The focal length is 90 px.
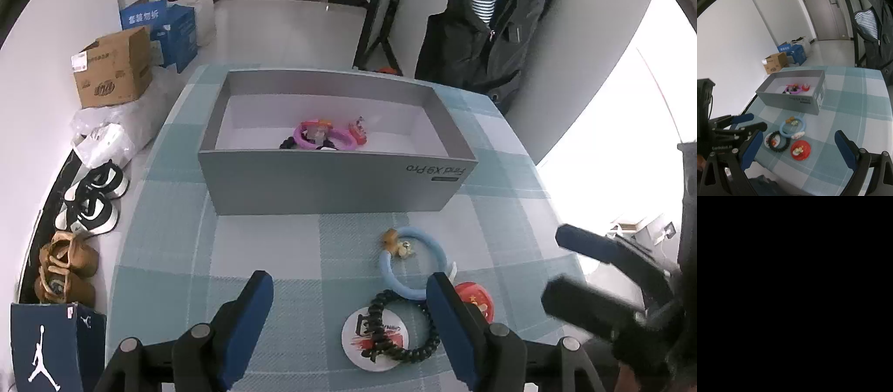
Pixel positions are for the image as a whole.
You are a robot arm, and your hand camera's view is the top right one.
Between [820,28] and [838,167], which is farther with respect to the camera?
[820,28]

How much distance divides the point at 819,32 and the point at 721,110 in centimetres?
258.3

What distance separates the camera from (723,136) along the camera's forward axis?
0.097 metres

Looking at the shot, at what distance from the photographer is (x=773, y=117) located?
252 millimetres

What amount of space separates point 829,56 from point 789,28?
89.6 centimetres

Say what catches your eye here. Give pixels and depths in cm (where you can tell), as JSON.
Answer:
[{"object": "black beaded bracelet", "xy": [779, 142]}, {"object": "grey open box", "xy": [790, 104], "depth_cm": 21.9}, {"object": "red round badge", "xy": [800, 150], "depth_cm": 15.3}, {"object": "light blue ring", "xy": [793, 127]}, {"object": "purple ring", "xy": [793, 90]}]

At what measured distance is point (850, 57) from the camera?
1.081 meters

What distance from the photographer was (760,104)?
31.6 cm

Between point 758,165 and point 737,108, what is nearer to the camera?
point 758,165

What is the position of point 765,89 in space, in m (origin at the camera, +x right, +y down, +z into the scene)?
(-0.096, -0.028, 0.295)

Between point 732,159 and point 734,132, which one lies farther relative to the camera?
point 734,132

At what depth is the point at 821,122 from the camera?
191mm

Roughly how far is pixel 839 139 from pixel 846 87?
0.190 metres

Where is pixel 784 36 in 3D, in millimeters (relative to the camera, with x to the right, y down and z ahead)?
(-188, -1053, 1325)

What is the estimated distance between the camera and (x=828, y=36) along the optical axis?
1.895 meters

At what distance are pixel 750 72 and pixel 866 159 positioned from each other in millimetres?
1178

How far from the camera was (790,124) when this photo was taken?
8.51 inches

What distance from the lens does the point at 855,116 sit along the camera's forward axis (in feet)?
0.548
